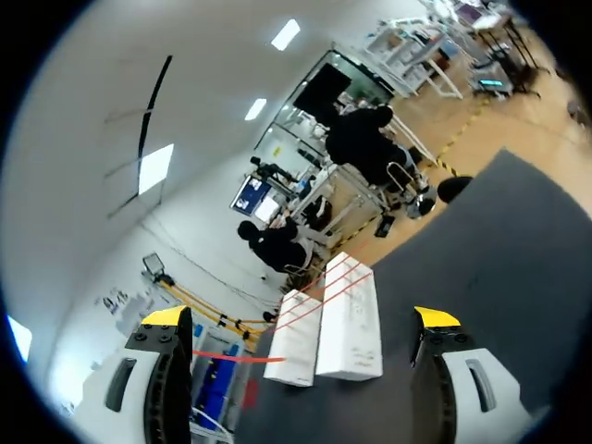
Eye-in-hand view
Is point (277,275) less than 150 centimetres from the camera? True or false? false
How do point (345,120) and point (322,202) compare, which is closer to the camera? point (345,120)
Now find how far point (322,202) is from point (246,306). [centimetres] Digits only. 220
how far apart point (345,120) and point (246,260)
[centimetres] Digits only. 264
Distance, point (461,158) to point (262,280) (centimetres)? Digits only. 314
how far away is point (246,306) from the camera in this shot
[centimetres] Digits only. 260
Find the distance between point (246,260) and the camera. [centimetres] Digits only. 315
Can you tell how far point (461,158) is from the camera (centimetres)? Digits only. 122
